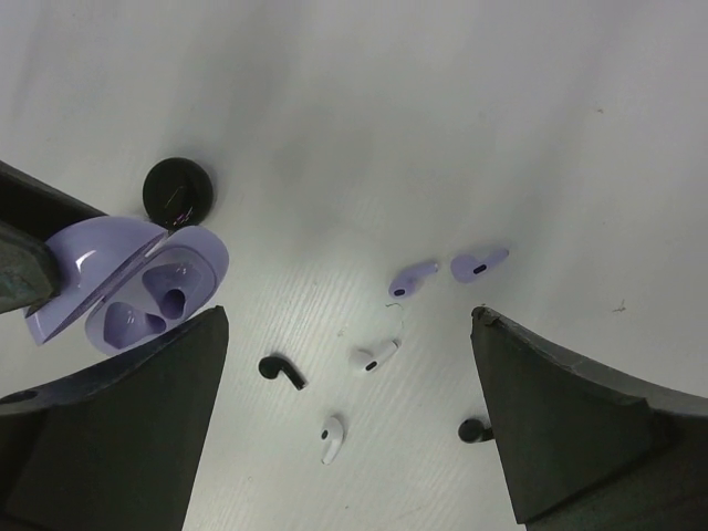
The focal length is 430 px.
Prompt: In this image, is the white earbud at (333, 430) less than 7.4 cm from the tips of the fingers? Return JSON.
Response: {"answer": false}

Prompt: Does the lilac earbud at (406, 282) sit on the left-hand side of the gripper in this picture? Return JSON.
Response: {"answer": false}

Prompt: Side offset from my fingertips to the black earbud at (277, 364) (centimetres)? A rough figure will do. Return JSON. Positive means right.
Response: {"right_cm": -5}

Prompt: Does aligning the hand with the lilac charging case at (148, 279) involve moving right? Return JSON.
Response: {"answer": false}

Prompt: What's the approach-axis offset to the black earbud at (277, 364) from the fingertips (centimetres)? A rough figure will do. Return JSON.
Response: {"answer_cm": 5}

